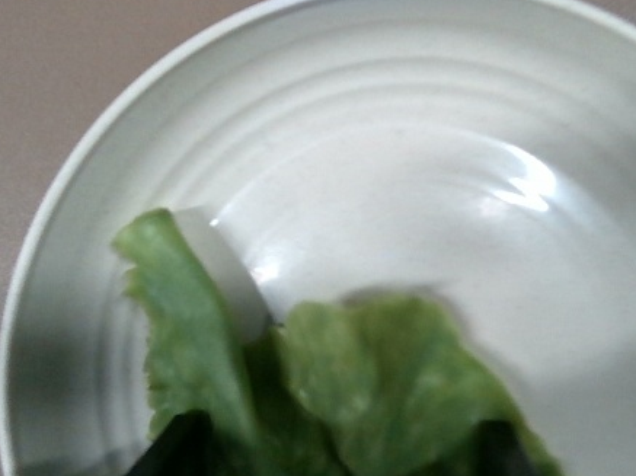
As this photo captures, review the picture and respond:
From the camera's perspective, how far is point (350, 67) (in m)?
0.138

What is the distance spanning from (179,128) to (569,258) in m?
0.103

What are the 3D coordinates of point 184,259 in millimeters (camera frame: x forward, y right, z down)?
(138, -31, 5)

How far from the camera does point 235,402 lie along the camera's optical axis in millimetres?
134

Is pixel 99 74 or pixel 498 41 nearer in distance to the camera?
pixel 498 41

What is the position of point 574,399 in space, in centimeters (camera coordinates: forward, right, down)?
(13.8, 6.6, 4.2)

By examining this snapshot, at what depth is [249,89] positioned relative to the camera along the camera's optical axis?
5.54 inches

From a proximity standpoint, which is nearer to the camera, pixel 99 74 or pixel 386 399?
pixel 386 399

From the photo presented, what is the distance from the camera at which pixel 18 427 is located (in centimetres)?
14.3

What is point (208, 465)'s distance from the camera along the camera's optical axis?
0.472ft

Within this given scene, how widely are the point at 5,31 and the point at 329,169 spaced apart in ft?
0.327

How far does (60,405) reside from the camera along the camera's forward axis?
0.148 meters

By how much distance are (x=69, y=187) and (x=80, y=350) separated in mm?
42

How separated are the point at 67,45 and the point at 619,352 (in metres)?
0.169

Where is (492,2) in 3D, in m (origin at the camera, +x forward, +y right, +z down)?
(0.123, 0.039, -0.053)

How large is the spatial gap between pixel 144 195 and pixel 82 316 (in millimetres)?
34

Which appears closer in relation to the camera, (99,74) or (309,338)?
(309,338)

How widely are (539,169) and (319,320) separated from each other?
6.6 cm

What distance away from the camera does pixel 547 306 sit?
13.9 centimetres

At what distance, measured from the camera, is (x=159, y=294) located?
14.1cm

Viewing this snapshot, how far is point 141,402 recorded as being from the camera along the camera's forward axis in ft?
0.500
